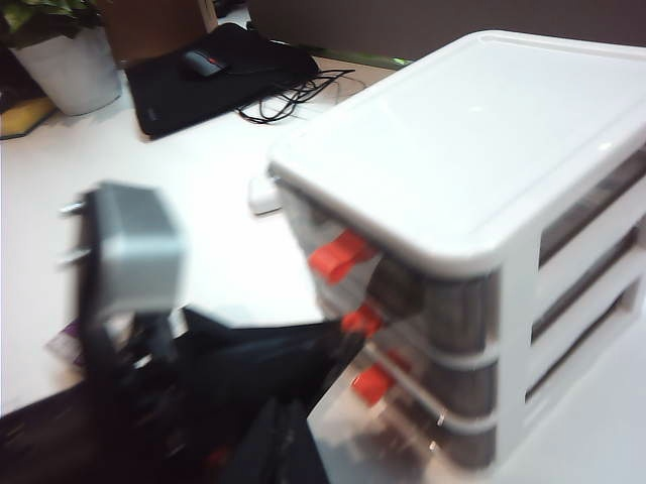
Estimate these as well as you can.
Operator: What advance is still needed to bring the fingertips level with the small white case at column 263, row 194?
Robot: 35.9 centimetres.
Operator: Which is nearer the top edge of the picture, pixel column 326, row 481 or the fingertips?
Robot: The fingertips are closer to the top edge than pixel column 326, row 481.
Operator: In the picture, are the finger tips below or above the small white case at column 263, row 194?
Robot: In the picture, the finger tips are below the small white case at column 263, row 194.
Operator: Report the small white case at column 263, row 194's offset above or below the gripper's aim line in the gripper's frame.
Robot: Move 12.2 centimetres down.
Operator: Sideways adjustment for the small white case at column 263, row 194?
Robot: Should be 6.5 centimetres to the left.
